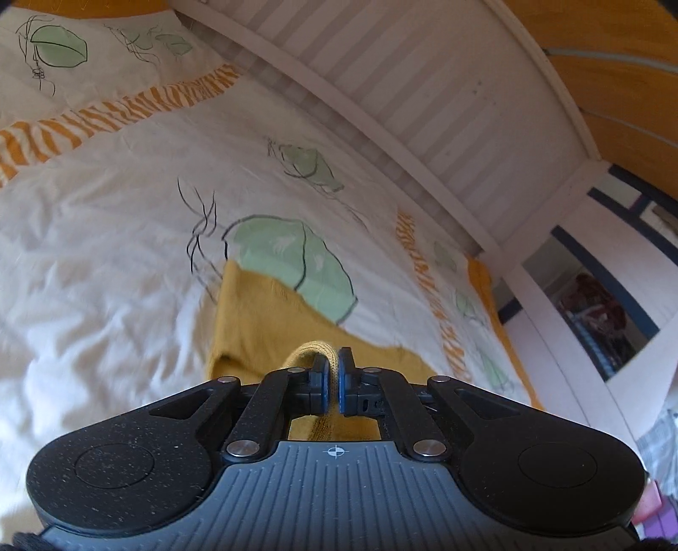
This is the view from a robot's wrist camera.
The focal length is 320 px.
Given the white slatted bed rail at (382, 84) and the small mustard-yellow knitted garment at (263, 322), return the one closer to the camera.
It's the small mustard-yellow knitted garment.
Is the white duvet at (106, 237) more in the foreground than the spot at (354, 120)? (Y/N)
Y
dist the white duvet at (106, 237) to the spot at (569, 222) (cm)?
Best guess: 161.8 centimeters.
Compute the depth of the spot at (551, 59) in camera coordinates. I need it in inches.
About 34.6 inches.
